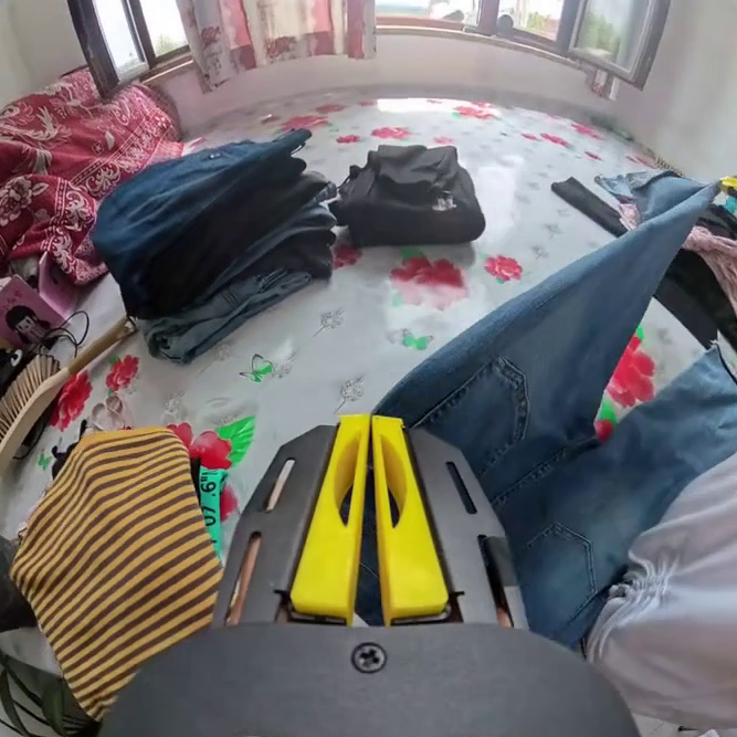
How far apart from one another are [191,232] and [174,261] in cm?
5.3

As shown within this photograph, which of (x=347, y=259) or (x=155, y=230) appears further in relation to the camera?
(x=347, y=259)

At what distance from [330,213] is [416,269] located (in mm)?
204

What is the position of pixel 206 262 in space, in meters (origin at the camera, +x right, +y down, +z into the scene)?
(-0.268, -0.184, 0.471)

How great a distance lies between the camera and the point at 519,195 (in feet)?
2.596

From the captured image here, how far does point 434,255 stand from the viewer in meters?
0.652

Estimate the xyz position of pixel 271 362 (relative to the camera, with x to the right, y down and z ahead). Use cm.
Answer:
(-17.0, -1.3, 53.2)

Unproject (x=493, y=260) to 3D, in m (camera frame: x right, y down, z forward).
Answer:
(0.274, -0.247, 0.646)

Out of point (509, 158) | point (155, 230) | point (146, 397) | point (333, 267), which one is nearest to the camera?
point (155, 230)

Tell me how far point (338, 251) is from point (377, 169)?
202mm

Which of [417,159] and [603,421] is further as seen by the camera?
[417,159]

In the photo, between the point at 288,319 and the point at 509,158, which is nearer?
the point at 288,319

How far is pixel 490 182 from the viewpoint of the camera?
0.820 m

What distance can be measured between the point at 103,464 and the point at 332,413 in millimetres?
340

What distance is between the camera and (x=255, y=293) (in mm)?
572

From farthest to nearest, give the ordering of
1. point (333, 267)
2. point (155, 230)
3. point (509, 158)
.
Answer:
1. point (509, 158)
2. point (333, 267)
3. point (155, 230)

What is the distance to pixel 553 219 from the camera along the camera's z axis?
73.9cm

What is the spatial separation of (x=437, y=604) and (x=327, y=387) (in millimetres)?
459

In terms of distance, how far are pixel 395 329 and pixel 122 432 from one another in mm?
469

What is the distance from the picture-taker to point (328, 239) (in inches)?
23.45

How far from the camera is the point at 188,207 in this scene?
42.1 centimetres

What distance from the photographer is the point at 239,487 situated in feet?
1.401

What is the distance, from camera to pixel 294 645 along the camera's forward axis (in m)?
0.041
